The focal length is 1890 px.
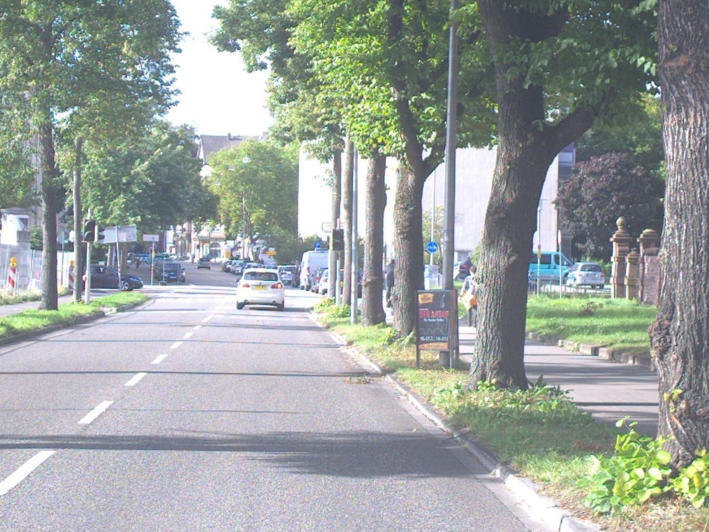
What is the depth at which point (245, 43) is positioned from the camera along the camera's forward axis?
185 ft

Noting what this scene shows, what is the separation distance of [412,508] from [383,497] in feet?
1.85

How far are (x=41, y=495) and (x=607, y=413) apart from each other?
29.8ft

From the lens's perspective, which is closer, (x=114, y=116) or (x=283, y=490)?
(x=283, y=490)

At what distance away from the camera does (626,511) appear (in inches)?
418

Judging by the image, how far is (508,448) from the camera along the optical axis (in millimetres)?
15444

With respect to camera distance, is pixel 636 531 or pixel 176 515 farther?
pixel 176 515

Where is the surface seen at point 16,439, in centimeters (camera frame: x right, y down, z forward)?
(-307, 156, 1707)

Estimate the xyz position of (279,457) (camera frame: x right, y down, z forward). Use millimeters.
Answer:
(-619, 1582, 15635)

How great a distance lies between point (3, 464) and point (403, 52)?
20.4 m

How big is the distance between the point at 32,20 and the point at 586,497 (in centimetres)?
3138

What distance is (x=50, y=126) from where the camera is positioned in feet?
165

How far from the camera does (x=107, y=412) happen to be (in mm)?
20112

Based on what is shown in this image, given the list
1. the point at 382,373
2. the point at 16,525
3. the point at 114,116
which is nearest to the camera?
the point at 16,525

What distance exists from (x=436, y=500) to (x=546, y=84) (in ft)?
23.6

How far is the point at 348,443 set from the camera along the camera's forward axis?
56.9 feet

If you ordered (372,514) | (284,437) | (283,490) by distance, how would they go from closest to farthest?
(372,514)
(283,490)
(284,437)

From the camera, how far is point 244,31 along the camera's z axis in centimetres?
5635

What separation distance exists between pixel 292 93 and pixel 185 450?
51.2m

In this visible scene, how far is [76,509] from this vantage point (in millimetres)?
11937

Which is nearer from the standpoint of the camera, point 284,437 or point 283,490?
point 283,490

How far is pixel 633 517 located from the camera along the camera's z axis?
10534 mm

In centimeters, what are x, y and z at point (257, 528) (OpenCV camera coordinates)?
(-58, 156, 1127)
